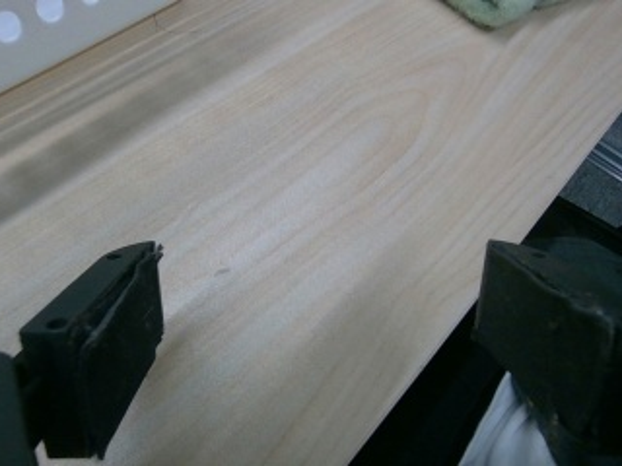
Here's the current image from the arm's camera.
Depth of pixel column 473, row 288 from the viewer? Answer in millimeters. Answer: 132
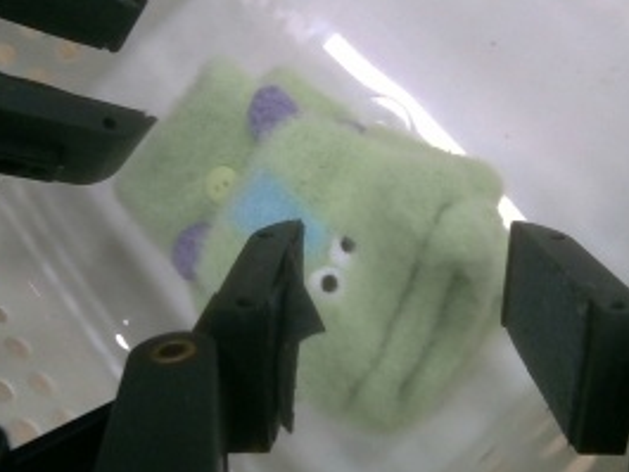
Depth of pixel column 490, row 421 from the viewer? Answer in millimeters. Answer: 157
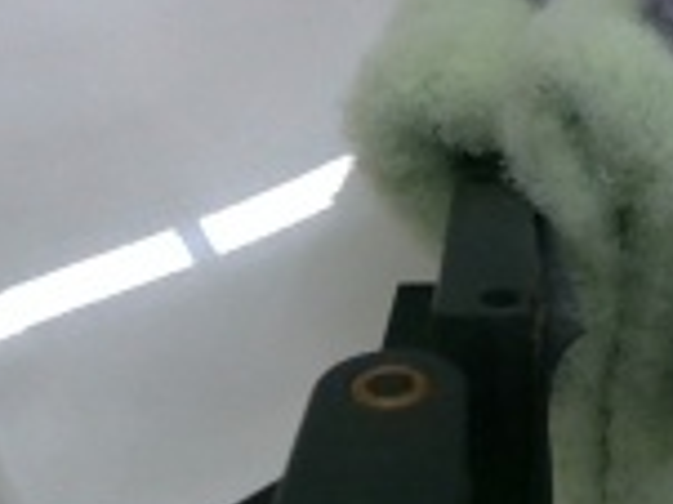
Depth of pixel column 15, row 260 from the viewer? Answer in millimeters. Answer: 165
